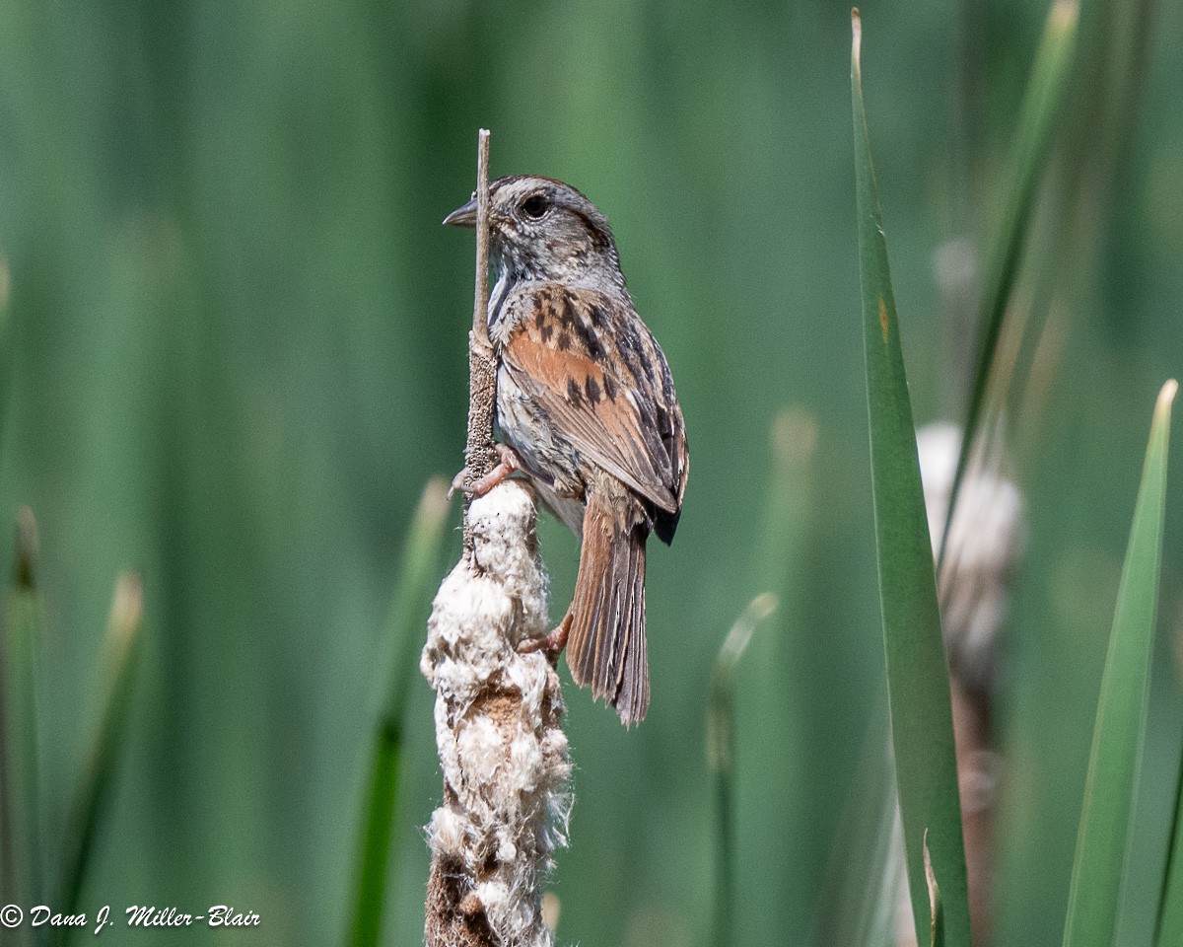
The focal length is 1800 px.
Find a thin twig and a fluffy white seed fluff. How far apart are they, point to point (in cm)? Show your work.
Thin twig: pixel (481, 359), depth ≈ 36.8 cm
Fluffy white seed fluff: pixel (970, 551), depth ≈ 44.5 cm
Gap in the image plane ≈ 12.4 cm
Depth gap = 44.5 − 36.8 = 7.7 cm
Straight-line distance = √(gap in the image plane² + depth gap²) = √(12.4² + 7.7²) = 14.6 cm
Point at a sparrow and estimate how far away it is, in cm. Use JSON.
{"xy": [586, 418], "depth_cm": 45.6}
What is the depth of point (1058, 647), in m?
0.55
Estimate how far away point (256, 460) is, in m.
0.51
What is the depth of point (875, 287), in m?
0.30
